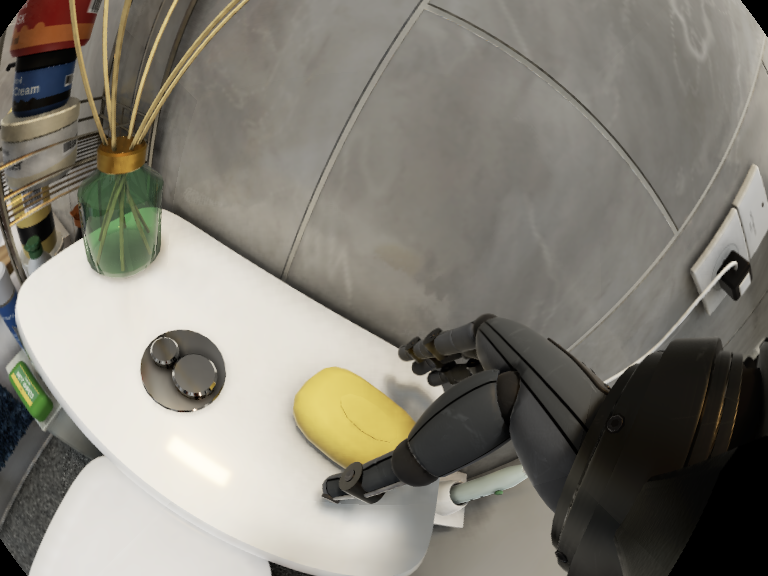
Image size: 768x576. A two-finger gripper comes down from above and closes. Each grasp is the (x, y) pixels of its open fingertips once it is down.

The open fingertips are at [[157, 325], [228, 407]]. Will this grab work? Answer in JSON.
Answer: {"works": true}

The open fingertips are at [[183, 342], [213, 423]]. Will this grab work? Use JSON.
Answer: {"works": false, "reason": "slips"}

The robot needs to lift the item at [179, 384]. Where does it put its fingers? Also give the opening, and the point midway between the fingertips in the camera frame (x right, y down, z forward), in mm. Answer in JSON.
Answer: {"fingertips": [[159, 320], [219, 422]], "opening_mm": 77, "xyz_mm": [-116, 47, 127]}

